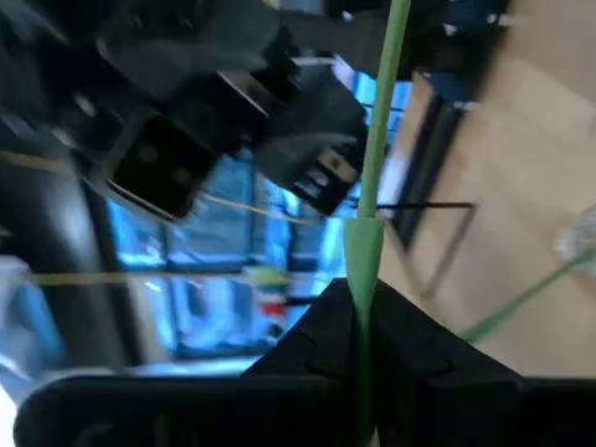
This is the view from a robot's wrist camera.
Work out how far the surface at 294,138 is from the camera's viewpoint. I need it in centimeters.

17.8 centimeters

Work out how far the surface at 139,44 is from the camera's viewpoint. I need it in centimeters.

15.2 centimeters

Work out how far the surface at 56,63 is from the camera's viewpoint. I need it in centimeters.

21.4 centimeters

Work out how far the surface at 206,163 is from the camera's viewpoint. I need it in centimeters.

20.9 centimeters

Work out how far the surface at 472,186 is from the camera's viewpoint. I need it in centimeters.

53.8 centimeters

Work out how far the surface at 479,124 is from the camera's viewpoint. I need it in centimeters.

51.6 centimeters

